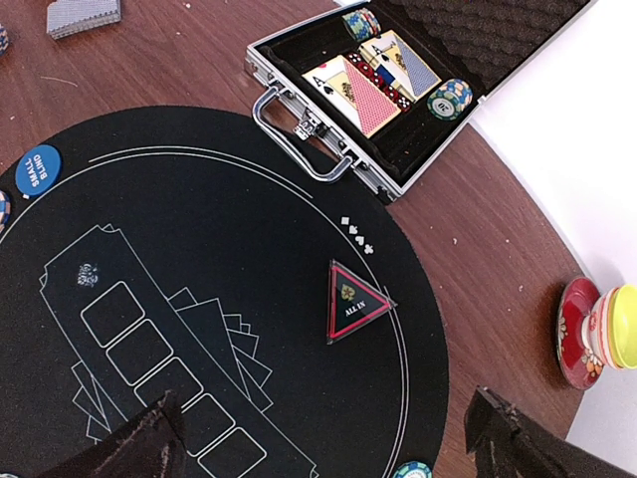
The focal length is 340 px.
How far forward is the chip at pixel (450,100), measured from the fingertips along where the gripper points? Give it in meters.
0.318m

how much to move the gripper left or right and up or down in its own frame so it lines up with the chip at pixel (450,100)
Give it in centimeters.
14.2cm right, 9.1cm up

